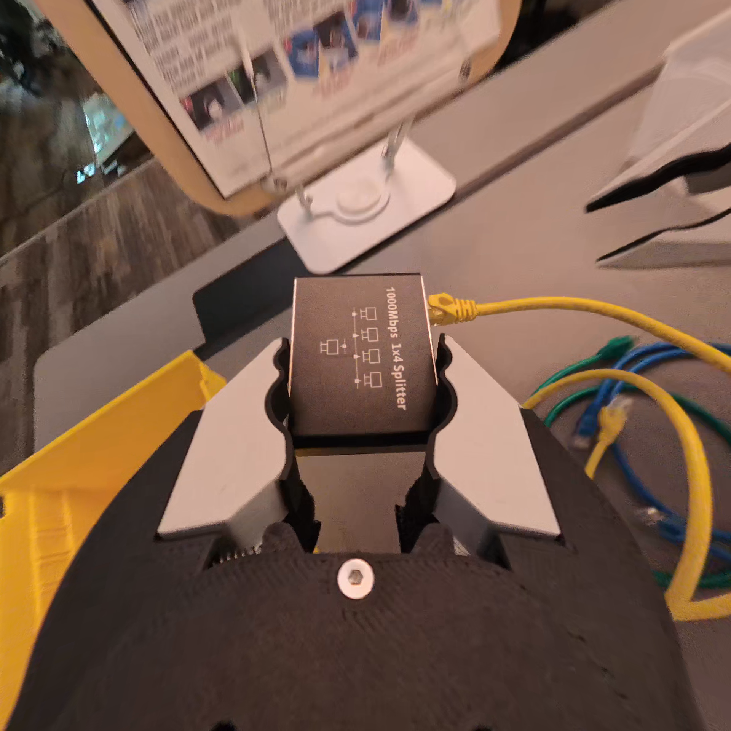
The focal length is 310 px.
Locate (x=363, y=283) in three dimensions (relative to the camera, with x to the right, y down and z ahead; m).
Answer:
(-0.001, -0.039, 0.146)

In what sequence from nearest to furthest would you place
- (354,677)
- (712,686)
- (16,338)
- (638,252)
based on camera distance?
1. (354,677)
2. (638,252)
3. (712,686)
4. (16,338)

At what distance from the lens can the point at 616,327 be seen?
0.953 feet

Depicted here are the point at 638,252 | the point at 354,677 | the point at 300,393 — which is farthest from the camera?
the point at 638,252

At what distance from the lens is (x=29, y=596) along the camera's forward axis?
0.244 meters

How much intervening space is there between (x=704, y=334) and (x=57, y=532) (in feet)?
2.006

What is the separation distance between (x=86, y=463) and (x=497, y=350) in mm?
419

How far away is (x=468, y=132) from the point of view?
1.437ft

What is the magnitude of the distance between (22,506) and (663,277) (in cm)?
63.4

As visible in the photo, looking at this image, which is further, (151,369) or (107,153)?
(107,153)

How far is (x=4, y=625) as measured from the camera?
0.740 feet

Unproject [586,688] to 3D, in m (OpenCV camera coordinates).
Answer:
(0.028, 0.042, 0.040)

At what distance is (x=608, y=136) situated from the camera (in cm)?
37.7

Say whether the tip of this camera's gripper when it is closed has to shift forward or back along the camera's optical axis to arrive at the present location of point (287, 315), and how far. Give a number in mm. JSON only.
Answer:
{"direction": "forward", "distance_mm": 238}

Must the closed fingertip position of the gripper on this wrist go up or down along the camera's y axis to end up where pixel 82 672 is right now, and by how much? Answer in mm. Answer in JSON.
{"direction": "down", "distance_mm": 59}

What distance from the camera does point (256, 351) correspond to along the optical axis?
381 mm

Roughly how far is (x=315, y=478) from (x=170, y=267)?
176.9cm

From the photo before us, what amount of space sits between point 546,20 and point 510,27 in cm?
202.2

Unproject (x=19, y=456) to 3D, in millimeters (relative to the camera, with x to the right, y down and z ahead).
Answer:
(-1583, 418, 1405)

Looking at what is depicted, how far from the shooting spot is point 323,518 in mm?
290

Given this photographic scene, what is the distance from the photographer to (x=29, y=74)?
3.383 m

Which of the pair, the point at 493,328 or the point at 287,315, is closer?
the point at 493,328

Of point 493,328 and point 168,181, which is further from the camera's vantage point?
point 168,181

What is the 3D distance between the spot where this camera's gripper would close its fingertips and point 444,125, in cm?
47.3

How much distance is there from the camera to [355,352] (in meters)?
0.132

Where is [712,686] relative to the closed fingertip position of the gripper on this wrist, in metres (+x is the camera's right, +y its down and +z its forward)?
(0.223, 0.219, 0.043)

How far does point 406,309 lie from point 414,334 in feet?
0.044
